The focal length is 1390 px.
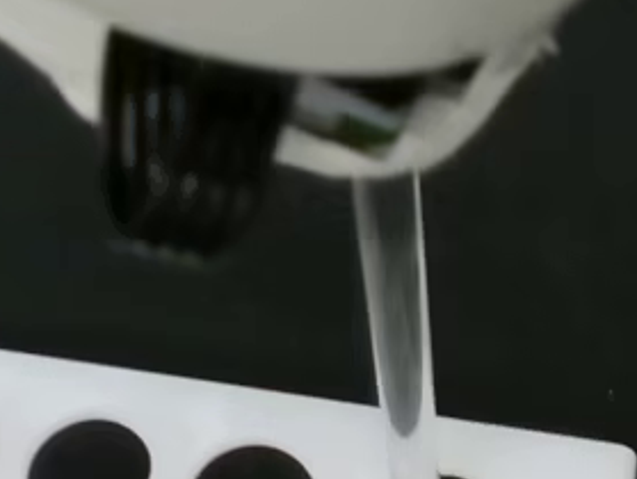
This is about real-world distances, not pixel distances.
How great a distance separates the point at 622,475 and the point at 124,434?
5.72 inches

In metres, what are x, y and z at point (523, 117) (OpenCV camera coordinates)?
(0.055, -0.032, 0.385)

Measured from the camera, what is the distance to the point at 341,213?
371 millimetres

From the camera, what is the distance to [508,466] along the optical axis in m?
0.231

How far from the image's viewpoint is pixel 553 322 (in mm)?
348

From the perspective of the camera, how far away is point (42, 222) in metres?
0.374

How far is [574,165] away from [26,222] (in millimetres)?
146

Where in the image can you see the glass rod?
[400,375]

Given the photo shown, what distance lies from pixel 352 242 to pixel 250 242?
27mm

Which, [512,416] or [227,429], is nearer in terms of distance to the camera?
[227,429]

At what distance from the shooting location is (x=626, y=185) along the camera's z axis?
370mm

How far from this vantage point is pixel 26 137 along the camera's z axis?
15.42 inches

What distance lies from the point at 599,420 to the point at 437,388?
1.50 inches

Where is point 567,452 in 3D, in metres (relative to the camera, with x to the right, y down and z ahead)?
(0.041, 0.035, 0.232)

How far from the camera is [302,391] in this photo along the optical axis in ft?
1.119

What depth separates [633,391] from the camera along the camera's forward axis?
0.336m

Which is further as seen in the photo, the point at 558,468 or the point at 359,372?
the point at 359,372

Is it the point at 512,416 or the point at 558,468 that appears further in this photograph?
the point at 512,416
